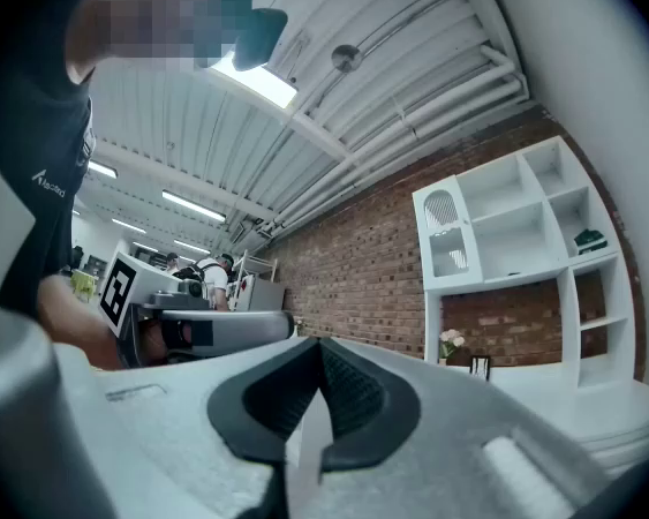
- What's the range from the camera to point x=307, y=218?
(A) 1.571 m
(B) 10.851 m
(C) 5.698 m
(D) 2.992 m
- (D) 2.992 m
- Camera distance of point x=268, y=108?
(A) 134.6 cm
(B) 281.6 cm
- (A) 134.6 cm
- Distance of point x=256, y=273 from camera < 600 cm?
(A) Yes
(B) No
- (A) Yes
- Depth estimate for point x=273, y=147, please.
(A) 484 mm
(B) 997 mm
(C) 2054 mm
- (C) 2054 mm
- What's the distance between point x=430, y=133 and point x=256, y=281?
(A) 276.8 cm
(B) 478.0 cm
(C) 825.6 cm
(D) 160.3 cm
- (A) 276.8 cm
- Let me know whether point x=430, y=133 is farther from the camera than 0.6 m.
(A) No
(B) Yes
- (B) Yes
